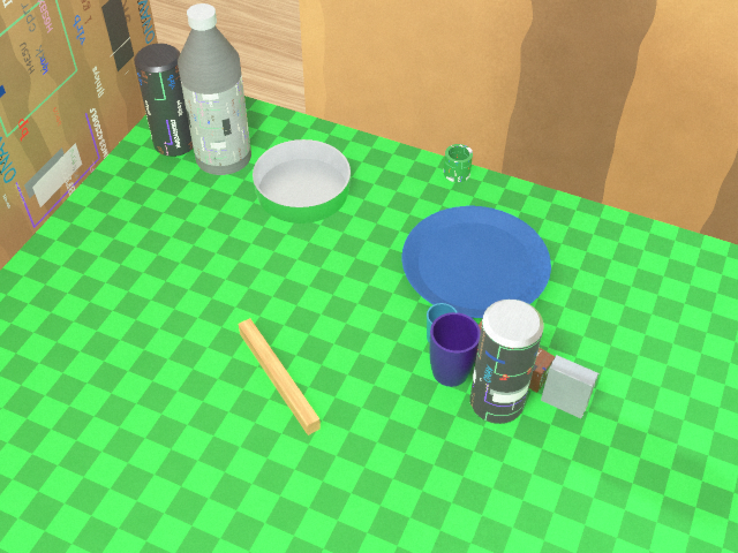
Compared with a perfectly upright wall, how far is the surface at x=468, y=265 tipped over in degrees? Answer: 90
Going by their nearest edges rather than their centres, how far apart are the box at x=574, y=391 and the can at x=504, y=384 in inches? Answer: 0.7
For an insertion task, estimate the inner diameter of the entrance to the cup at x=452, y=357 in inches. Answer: 1.7
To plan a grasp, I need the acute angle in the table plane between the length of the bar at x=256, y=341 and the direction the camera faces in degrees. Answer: 33
